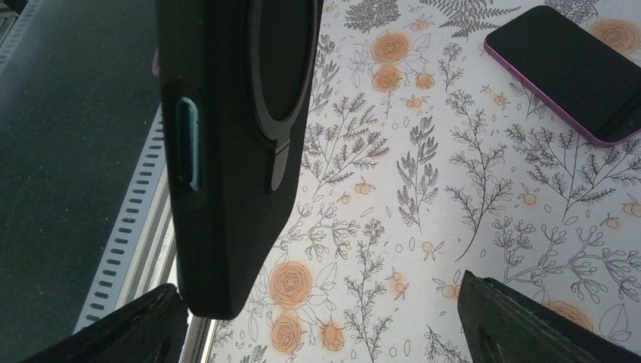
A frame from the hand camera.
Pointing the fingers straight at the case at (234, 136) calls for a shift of 2.1 centimeters to the left and 5.1 centimeters up.
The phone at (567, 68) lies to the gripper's right.
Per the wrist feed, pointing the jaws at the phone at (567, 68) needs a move up.
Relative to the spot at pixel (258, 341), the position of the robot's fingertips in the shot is higher.
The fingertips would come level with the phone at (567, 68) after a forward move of 22.8 centimeters.
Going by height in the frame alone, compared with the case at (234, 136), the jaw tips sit lower.
